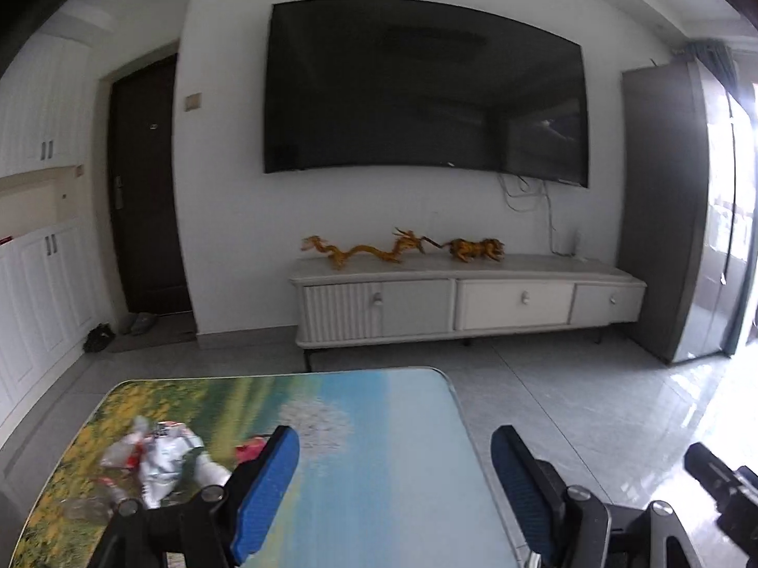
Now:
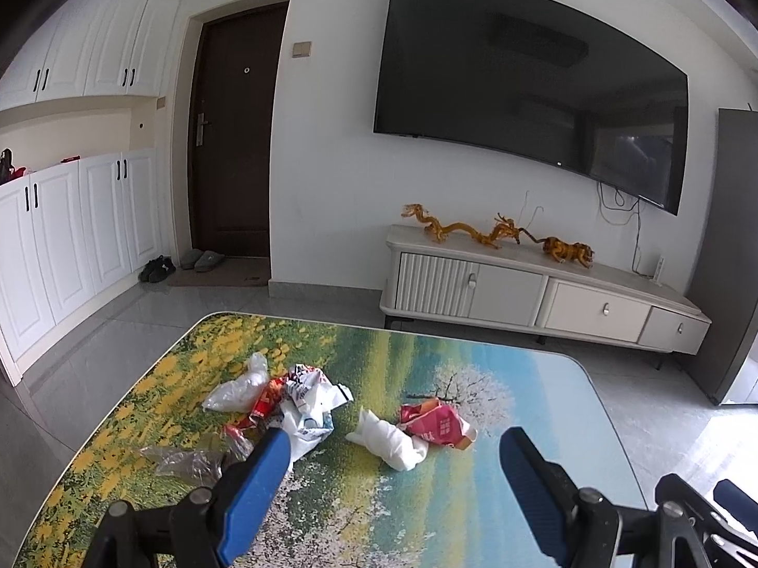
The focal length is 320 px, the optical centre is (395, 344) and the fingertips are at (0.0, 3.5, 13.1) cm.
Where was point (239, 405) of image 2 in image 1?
[124, 461]
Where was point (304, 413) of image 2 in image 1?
[153, 462]
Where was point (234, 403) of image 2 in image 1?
[119, 460]
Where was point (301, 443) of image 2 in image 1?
[158, 486]
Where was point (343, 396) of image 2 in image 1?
[188, 444]
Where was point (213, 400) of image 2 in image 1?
[106, 459]
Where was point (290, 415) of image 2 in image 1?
[145, 465]
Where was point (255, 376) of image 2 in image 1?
[132, 436]
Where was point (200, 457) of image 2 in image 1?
[96, 502]
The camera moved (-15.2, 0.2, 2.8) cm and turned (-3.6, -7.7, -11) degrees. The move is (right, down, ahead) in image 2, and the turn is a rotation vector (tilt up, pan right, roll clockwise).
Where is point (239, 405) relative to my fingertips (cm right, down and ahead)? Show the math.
In image 1: (124, 461)
Lens distortion: too large to triangulate
Depth by eye ≈ 27.4 cm
Right of the camera ≈ -14.8 cm
Down from the camera ≈ 5.8 cm
From the fingertips = (right, down, depth) − fingertips = (-14.8, 5.8, 27.4) − (0.0, 3.5, 13.1) = (-14.8, 2.3, 14.3) cm
Would the fingertips close on that exact spot? no
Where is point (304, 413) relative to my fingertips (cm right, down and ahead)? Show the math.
In image 1: (153, 462)
Lens distortion: too large to triangulate
Depth by eye ≈ 24.4 cm
Right of the camera ≈ -7.3 cm
Down from the camera ≈ 5.5 cm
From the fingertips = (right, down, depth) − fingertips = (-7.3, 5.5, 24.4) − (0.0, 3.5, 13.1) = (-7.3, 2.0, 11.3) cm
Would the fingertips close on that exact spot? no
